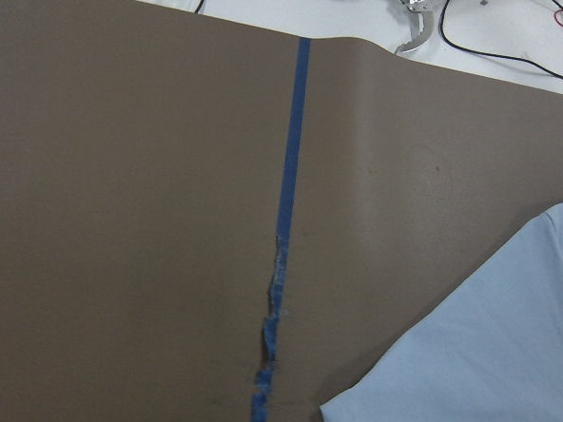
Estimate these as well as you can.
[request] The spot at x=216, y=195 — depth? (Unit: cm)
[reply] ~31.2 centimetres
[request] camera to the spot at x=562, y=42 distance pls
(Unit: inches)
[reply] ~24.9 inches
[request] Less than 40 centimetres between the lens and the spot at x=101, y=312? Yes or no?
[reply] Yes
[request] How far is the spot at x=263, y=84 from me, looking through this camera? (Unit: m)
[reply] ~0.365 metres
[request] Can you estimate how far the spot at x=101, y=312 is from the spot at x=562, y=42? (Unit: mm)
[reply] ~701 millimetres
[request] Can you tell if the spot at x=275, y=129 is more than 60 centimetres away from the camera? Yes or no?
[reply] No
